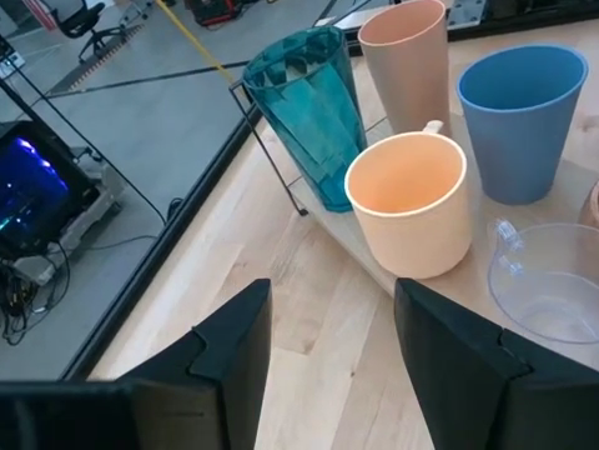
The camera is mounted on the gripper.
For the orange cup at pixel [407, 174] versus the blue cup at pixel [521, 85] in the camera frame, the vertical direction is down.
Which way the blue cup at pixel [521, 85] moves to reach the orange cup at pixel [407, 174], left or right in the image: left.
